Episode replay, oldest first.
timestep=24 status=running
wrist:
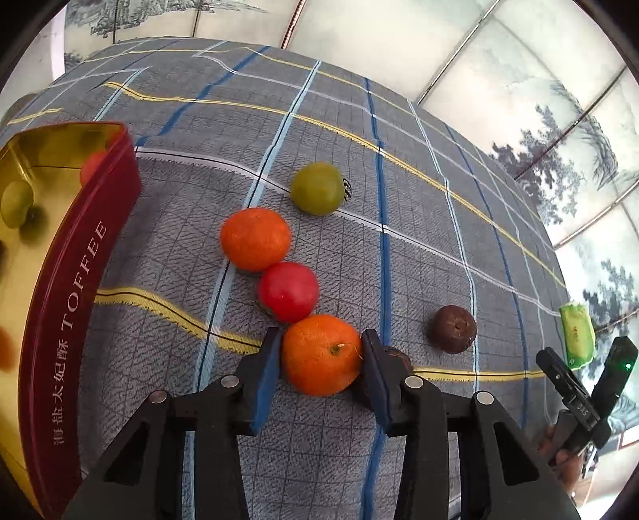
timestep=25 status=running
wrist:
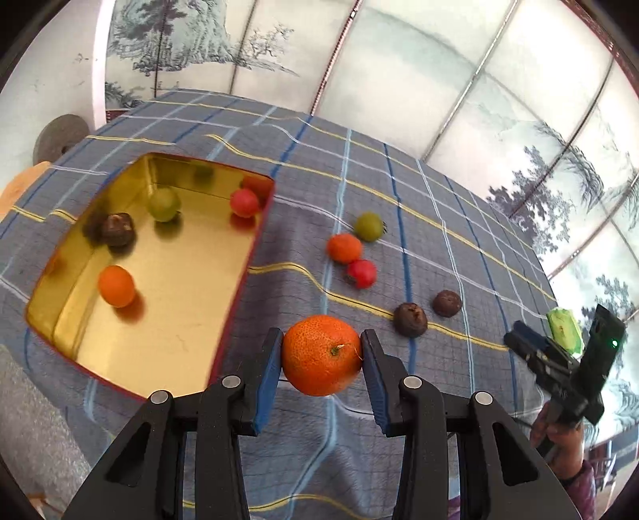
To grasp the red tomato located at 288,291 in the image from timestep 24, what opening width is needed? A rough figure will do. ~0.03 m
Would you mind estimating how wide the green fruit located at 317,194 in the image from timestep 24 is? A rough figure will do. ~0.04 m
